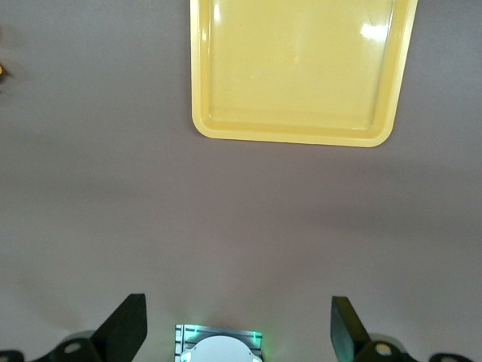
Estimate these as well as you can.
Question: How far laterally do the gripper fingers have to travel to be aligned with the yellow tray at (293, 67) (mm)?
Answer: 66mm to the right

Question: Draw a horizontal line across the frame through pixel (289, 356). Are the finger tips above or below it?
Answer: above

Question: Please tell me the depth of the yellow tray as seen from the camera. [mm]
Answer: 515mm

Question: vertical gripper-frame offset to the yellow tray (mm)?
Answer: 216mm up

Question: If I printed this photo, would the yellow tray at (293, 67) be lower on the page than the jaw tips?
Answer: no

